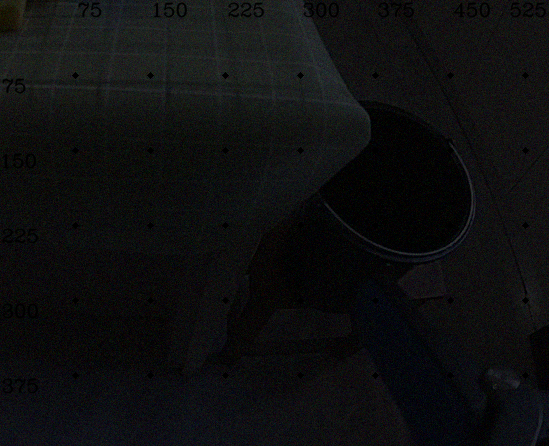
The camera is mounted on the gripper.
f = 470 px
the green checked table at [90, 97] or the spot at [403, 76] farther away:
The spot at [403, 76].
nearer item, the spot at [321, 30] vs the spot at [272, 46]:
The spot at [272, 46].
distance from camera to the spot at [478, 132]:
1516 millimeters.
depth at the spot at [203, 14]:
334 millimeters.
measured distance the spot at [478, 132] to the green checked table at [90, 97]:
1513 millimeters.
